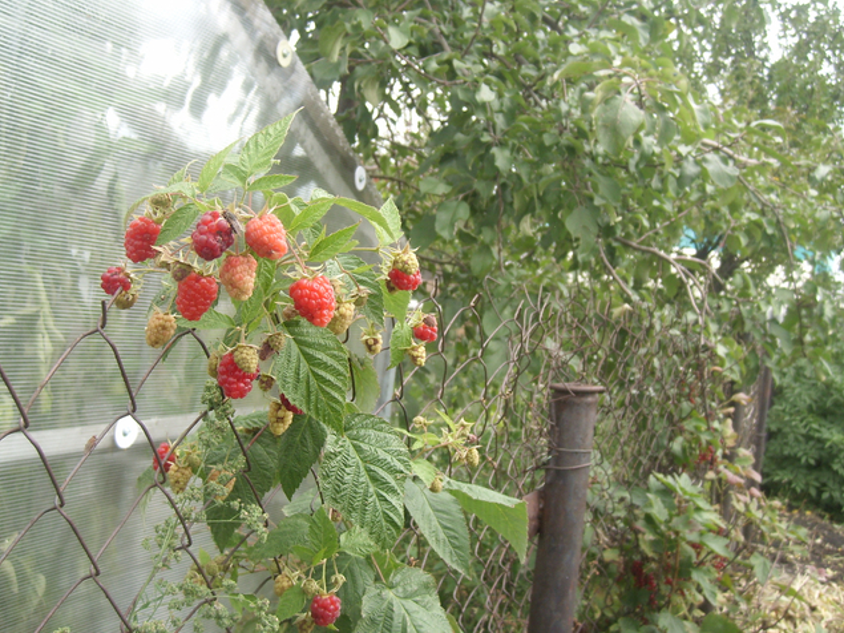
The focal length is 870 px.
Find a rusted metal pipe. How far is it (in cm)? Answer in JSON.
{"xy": [562, 508], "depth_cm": 111.7}
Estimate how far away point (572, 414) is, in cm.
112.6
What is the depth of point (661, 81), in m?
1.40
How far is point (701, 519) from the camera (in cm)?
138.4
